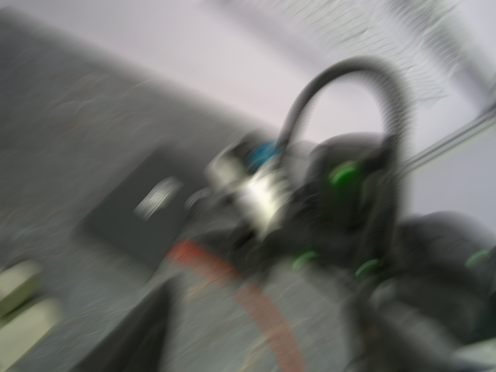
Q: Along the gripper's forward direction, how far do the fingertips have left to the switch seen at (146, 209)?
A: approx. 193 millimetres
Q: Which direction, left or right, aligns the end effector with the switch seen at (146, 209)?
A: left
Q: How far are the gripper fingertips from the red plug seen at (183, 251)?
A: approx. 252 millimetres
